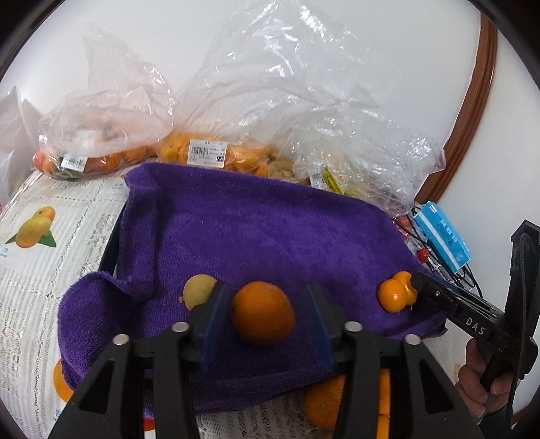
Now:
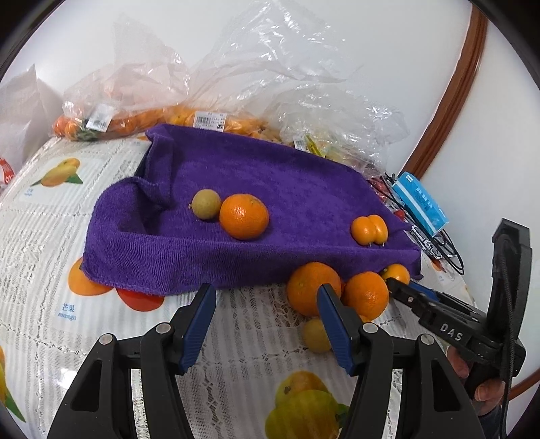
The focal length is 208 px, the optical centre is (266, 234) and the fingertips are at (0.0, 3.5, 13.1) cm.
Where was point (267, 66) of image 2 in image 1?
[275, 83]
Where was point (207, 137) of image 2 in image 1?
[202, 178]
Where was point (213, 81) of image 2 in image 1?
[207, 105]
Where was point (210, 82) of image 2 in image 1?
[203, 106]
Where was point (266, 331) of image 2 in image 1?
out of view
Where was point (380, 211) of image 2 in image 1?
[408, 262]
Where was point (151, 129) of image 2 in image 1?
[133, 170]
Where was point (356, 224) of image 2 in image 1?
[385, 290]
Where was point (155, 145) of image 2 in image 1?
[131, 204]
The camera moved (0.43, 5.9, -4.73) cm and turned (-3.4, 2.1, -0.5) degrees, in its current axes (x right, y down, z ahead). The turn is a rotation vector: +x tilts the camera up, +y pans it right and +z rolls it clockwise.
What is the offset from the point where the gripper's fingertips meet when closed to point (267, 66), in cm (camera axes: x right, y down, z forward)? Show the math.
Match in image 1: (275, 83)
Lens distortion: too large to triangulate
Estimated depth ≈ 16.1 cm
Right of the camera ≈ 0.1 cm
Down from the camera ≈ -17.3 cm
Offset = (right, down, depth) - fingertips = (0.1, -17.3, 16.1) - (0.0, 3.5, 13.1) = (0.1, -20.8, 3.0) cm
Between the fingers? no
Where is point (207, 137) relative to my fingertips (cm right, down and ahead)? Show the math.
Match in image 1: (202, 178)
Lens distortion: too large to triangulate
Estimated depth ≈ 25.2 cm
Right of the camera ≈ -8.0 cm
Down from the camera ≈ -13.2 cm
Offset = (right, down, depth) - fingertips = (-8.0, -13.2, 25.2) - (0.0, 3.5, 13.1) = (-8.0, -16.7, 12.1) cm
Between the fingers? no
